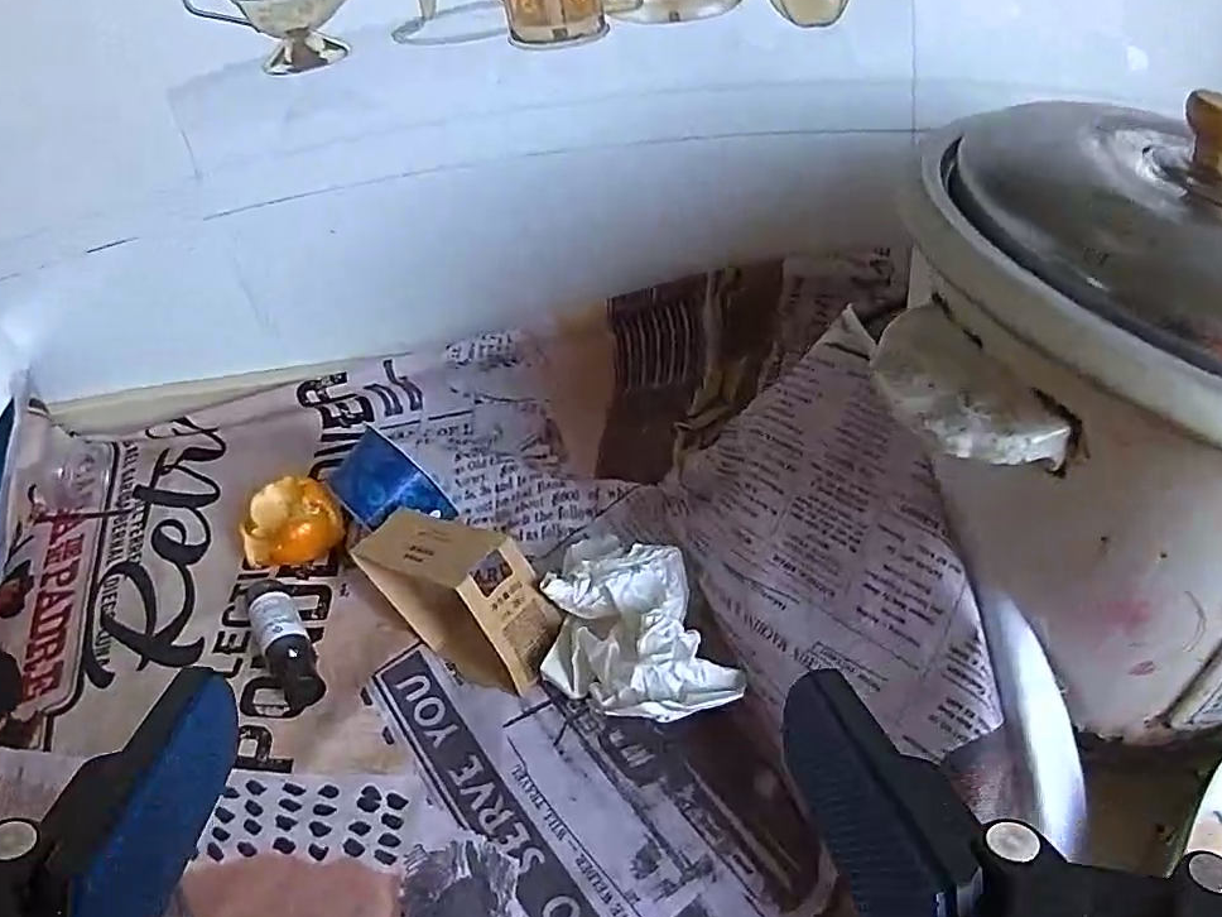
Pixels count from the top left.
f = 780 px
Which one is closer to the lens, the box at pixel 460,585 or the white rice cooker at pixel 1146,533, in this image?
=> the white rice cooker
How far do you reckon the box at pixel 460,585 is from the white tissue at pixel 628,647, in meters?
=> 0.073 meters
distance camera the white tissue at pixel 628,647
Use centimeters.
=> 30.4 centimeters
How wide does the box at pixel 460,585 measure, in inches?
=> 3.9 inches
